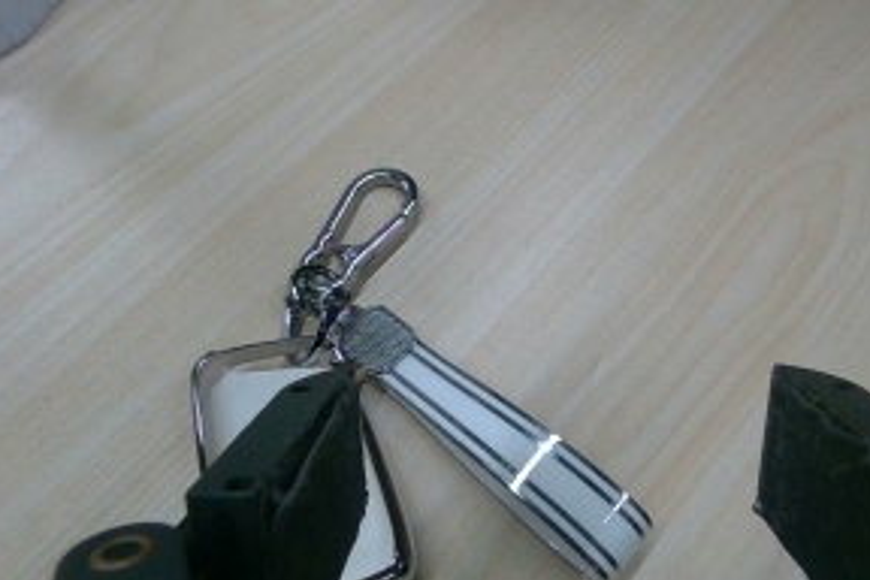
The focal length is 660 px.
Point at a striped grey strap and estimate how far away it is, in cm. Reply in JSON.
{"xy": [587, 518], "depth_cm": 14.3}
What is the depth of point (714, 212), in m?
0.197
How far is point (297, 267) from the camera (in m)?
0.179
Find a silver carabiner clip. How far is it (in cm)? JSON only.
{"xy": [336, 264], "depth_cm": 18.5}
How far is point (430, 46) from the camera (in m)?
0.219
